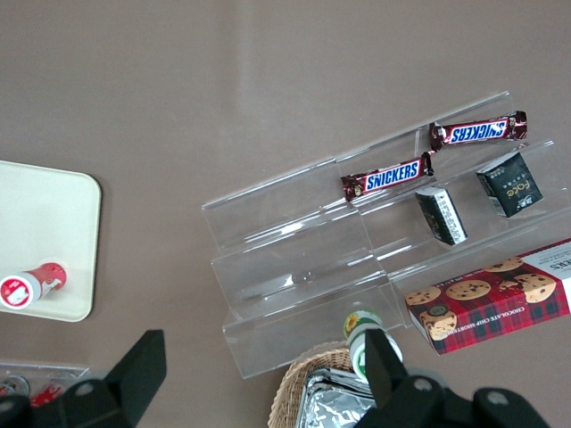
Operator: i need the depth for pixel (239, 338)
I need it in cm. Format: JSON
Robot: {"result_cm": 50.0}
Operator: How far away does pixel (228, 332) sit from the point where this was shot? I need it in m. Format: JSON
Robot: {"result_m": 0.496}
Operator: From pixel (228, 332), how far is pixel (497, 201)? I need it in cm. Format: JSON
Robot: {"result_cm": 41.1}
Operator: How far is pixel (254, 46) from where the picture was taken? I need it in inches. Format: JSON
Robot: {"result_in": 21.9}
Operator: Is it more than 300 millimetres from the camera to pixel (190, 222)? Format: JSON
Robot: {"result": true}
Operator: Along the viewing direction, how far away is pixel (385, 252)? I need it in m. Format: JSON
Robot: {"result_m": 0.596}
